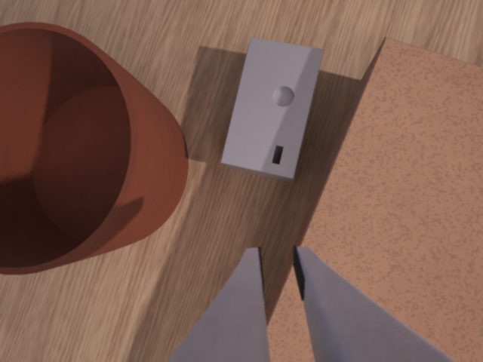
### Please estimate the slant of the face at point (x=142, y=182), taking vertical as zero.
Approx. 0°

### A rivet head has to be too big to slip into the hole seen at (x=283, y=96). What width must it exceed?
Approx. 0.5 inches

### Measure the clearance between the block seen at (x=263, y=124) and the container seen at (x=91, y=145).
Approx. 1.2 inches

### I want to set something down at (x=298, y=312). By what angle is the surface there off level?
Approx. 0°

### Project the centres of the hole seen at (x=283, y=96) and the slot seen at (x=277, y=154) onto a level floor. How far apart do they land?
Approx. 1.4 inches

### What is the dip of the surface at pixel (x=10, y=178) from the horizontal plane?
Approx. 88°

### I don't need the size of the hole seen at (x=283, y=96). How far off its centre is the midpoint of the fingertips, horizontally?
Approx. 3.3 inches

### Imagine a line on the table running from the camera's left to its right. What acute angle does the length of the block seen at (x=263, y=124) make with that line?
Approx. 76°

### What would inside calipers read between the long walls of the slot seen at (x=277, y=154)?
Approx. 0.2 inches

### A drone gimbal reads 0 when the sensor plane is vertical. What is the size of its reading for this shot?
Approx. 81°

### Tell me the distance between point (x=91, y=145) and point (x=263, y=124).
Approx. 5.3 inches

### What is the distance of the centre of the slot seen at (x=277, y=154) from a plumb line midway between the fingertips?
Approx. 1.9 inches

